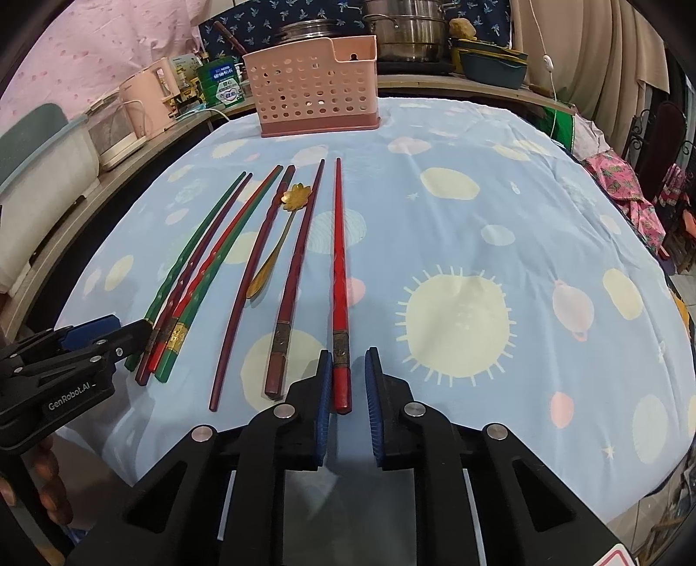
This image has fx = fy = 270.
Input: Nearer to camera: point x=397, y=99, or point x=171, y=432?
Output: point x=171, y=432
Input: How far away from the viewer does point x=472, y=155 sit in m? Just the number.
Output: 0.24
Input: What depth would a depth sensor at the camera report for point x=419, y=80 in m? Just the number.
Output: 0.54
Input: Along the viewing direction, how far away is point x=279, y=228 in m? Just the number.
Output: 0.20
Input: Find the distance between point x=517, y=163 and the camera. Answer in m. Just the number.
Output: 0.23
Input: Does the gap between the lens and point x=229, y=329 exceed 0.1 meters?
Output: Yes.
